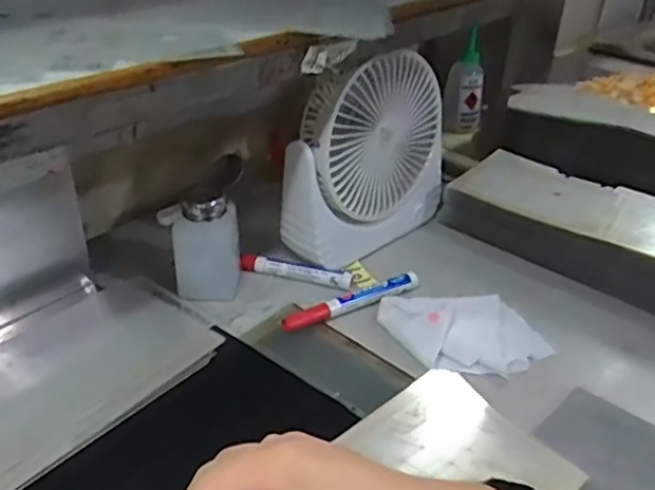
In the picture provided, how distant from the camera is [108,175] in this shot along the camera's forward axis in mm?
741

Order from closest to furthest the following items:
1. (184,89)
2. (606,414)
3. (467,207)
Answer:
(184,89)
(606,414)
(467,207)

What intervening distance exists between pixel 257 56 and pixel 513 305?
1.119 ft

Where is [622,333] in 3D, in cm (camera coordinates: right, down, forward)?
(27.0, 8.1, 57.9)

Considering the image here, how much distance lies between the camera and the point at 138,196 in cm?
78.0

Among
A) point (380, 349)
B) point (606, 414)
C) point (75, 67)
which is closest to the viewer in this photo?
point (75, 67)

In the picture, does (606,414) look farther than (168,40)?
Yes

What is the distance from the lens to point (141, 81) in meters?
0.378

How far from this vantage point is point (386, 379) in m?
0.523

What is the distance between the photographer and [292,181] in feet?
1.992

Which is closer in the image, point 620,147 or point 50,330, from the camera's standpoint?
point 50,330

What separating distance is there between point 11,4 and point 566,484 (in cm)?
52.3

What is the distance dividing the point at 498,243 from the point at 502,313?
13.1cm

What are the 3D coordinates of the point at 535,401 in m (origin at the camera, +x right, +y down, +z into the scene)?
(0.165, 0.125, 0.504)

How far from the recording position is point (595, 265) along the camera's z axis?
1.997ft

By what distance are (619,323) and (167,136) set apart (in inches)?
21.00

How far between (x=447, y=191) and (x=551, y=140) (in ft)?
0.792

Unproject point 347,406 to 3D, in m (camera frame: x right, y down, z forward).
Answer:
(0.015, 0.125, 0.490)

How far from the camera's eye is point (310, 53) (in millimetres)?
473

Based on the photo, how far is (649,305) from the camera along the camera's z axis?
59.3 centimetres

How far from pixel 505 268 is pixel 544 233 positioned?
0.172 feet

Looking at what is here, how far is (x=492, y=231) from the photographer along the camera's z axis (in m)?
0.697

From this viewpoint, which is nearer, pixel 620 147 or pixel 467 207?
pixel 467 207
